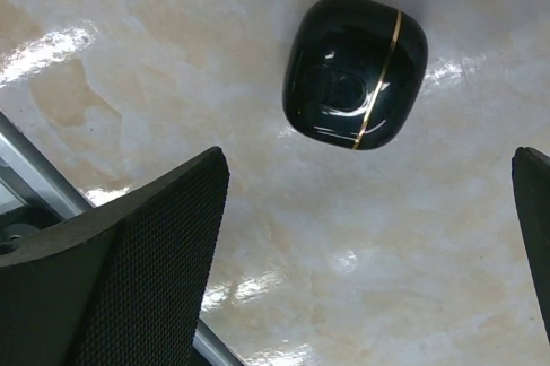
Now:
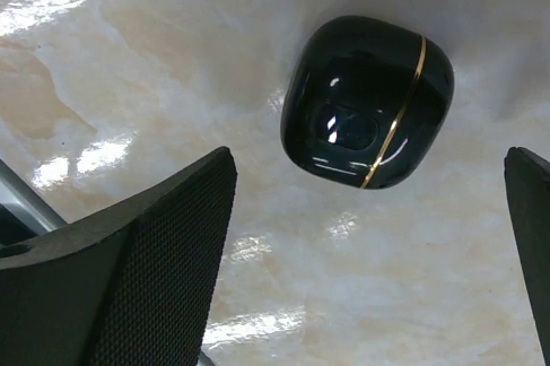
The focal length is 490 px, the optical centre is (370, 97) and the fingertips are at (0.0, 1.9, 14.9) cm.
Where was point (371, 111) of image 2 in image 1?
[358, 79]
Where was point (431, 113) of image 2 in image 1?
[409, 77]
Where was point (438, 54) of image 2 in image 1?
[413, 25]
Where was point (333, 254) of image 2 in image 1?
[333, 225]
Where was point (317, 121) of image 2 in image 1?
[313, 93]
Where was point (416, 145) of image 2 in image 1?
[399, 108]
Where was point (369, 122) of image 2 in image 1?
[357, 91]
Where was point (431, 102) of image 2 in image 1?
[408, 67]
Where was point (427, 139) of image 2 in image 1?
[408, 102]
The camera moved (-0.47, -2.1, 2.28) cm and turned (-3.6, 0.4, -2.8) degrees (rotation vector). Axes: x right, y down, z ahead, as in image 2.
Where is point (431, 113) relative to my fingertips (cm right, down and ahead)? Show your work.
Same point in image 1: (409, 77)
Lens distortion: small
With the camera's turn undone = (409, 77) rotated by (3.6, -0.4, 2.8) degrees = (407, 48)
Shift in y = 48 - 113 = -65 px
Pixels from centre = 48 - 97 = -49 px
Depth = (focal length * move down - pixels from centre * move ahead) / shift = (490 * (-2.1) - (-49) * 2.28) / (-65) = (-1029 - (-111.72)) / (-65) = -917.28 / (-65) = 14.1 cm
Right of the camera = (x - centre x) * depth / focal length = (431 - 370) * 14.1 / 490 = 1.8 cm
Down from the camera = (y - centre y) * depth / focal length = (113 - 97) * 14.1 / 490 = 0.5 cm
From the fingertips = (right, down, depth) - fingertips = (1.8, 0.5, 14.1) - (0.0, 1.9, 14.9) = (1.8, -1.4, -0.8) cm
Is that point where the fingertips would close? maybe
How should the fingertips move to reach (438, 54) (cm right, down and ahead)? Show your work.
Same point in image 1: (413, 25)
Lens distortion: small
With the camera's turn undone = (413, 25) rotated by (3.6, -0.4, 2.8) degrees = (414, -5)
Shift in y = -5 - 54 = -59 px
Pixels from centre = -5 - 97 = -102 px
Depth = (focal length * move down - pixels from centre * move ahead) / shift = (490 * (-2.1) - (-102) * 2.28) / (-59) = (-1029 - (-232.56)) / (-59) = -796.44 / (-59) = 13.5 cm
Right of the camera = (x - centre x) * depth / focal length = (438 - 370) * 13.5 / 490 = 1.9 cm
Down from the camera = (y - centre y) * depth / focal length = (54 - 97) * 13.5 / 490 = -1.2 cm
From the fingertips = (right, down, depth) - fingertips = (1.9, -1.2, 13.5) - (0.0, 1.9, 14.9) = (1.9, -3.1, -1.4) cm
Is that point where the fingertips would close? no
